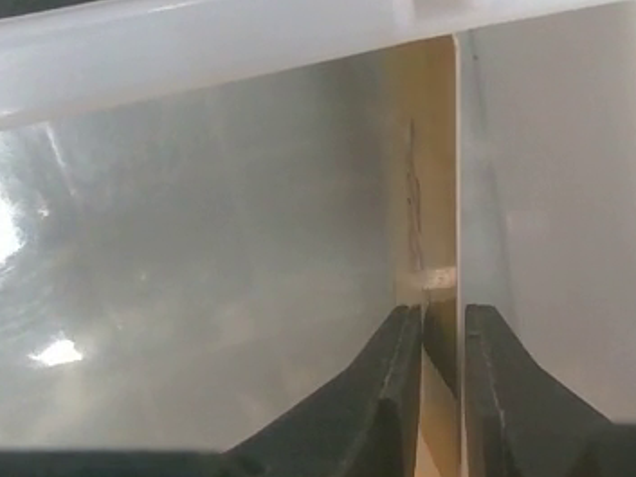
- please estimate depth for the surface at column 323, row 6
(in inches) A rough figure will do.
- 3 inches
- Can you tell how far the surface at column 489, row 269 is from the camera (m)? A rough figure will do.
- 0.18 metres
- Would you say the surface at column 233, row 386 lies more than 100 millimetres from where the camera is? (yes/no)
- Yes
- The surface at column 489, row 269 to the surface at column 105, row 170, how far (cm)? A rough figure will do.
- 9 centimetres
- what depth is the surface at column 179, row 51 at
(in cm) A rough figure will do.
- 8 centimetres
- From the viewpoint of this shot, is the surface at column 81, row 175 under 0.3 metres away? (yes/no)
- Yes
